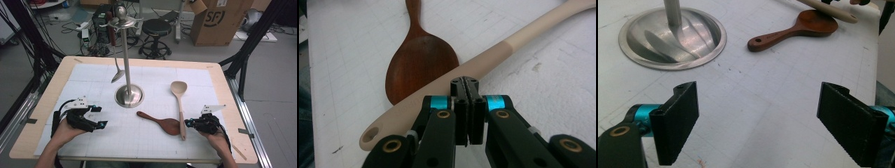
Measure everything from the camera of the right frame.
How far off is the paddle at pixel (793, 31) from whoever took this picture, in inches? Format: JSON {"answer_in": 11.1}
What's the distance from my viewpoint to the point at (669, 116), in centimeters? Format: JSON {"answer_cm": 6.8}
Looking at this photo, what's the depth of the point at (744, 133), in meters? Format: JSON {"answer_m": 0.170}
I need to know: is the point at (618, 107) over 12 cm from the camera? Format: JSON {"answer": true}
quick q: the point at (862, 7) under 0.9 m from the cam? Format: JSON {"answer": true}
